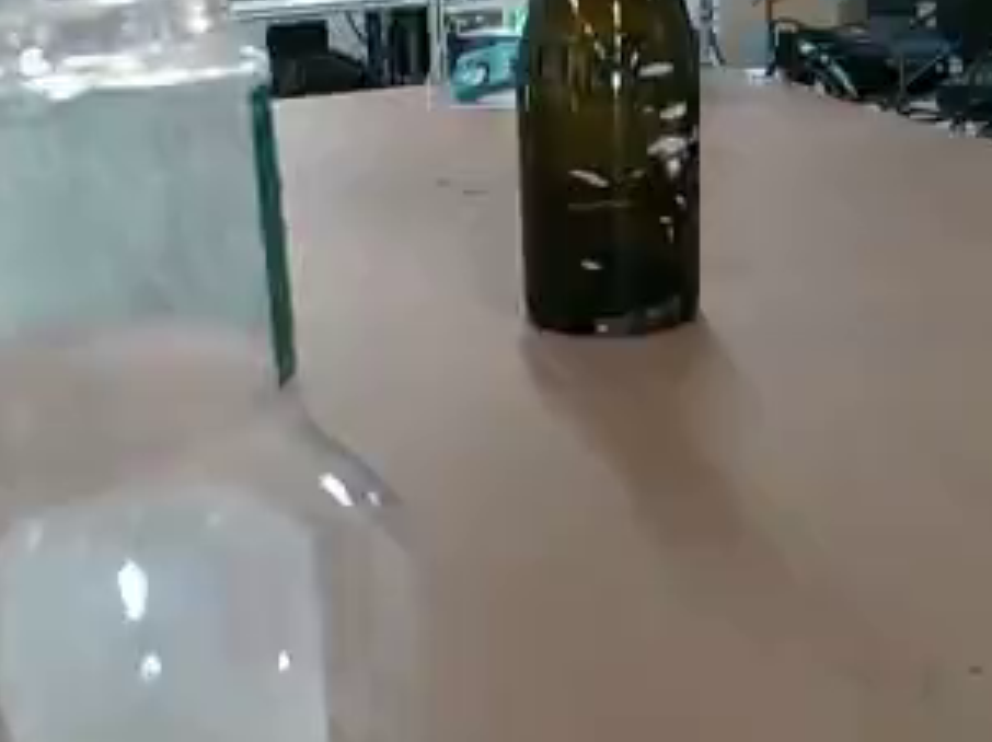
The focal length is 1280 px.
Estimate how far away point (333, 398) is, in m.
0.557
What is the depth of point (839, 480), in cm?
43.2
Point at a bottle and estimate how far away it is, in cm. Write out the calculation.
Position in the image: (612, 100)
Edge pixels: (530, 4), (684, 4)
Size in the image = 684 - 530 = 154 px
Physical size ~ 7.1 cm
Distance = focal length * physical size / size in the image = 1280 * 7.1 / 154 = 59.0 cm
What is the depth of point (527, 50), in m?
0.610
